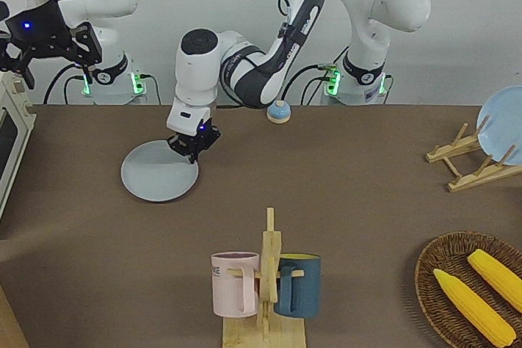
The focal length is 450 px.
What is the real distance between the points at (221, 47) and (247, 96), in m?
0.106
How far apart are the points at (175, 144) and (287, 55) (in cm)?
33.7
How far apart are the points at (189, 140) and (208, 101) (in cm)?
13.8
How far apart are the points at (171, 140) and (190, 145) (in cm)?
4.6
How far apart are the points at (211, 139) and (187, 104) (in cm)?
17.1
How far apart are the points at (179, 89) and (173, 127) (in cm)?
7.6
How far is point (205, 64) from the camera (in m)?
0.840
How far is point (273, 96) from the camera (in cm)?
89.9
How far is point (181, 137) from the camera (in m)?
1.025
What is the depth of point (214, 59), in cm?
84.4
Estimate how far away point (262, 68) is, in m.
0.859
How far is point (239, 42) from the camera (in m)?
0.899
